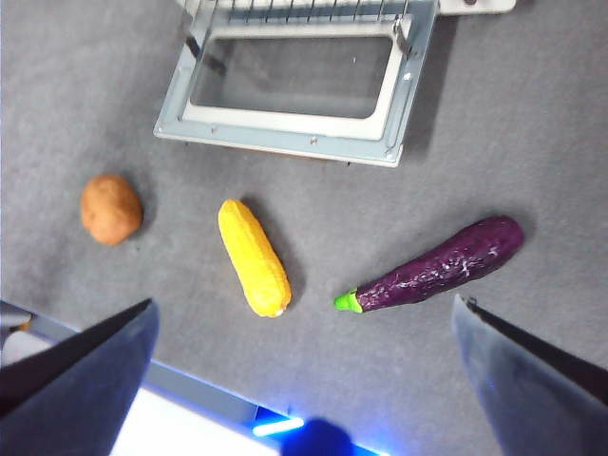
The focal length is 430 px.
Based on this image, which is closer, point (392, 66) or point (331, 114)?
point (392, 66)

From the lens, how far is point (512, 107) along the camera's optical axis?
0.388m

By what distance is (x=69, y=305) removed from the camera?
1.807ft

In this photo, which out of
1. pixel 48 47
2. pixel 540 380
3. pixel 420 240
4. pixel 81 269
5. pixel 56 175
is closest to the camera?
pixel 540 380

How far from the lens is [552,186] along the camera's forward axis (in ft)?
1.188

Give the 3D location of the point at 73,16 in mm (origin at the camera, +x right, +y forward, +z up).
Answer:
(-380, 686, 336)

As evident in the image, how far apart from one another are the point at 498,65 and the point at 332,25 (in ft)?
0.545

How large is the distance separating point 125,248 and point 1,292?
231 millimetres

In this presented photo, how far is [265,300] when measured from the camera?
0.403 metres

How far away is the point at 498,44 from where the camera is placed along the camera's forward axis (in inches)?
16.00

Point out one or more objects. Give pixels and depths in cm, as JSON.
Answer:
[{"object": "corn cob", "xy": [254, 257], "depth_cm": 41.7}, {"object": "desk", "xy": [532, 143], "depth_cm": 37.5}, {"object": "eggplant", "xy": [442, 264], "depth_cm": 35.7}]

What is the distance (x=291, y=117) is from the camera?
1.410 ft

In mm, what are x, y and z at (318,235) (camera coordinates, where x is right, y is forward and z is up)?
(7, 438, -9)

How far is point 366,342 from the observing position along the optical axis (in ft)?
1.300

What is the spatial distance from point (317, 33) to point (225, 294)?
0.292 meters

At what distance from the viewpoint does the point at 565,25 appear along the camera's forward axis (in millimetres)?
385

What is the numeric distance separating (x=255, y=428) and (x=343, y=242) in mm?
201

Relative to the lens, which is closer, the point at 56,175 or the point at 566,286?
the point at 566,286
